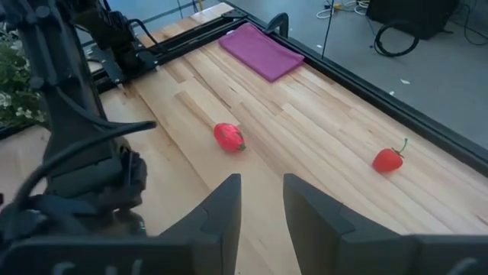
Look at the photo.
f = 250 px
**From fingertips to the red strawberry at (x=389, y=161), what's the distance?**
Estimated at 15.8 in.

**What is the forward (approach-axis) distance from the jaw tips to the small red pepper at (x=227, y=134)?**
Roughly 13.4 in.

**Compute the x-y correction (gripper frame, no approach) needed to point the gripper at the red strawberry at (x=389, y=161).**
To line the gripper up with the red strawberry at (x=389, y=161) in its own frame, it should move 9.6 in to the right and 5.2 in down.

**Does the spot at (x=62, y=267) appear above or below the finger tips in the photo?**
The spot at (x=62, y=267) appears below the finger tips in the photo.

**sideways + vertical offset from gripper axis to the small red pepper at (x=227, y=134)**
Shift 1.5 in to the left and 3.9 in down.

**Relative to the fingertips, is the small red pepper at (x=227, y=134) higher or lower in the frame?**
In the frame, the small red pepper at (x=227, y=134) appears higher than the fingertips.

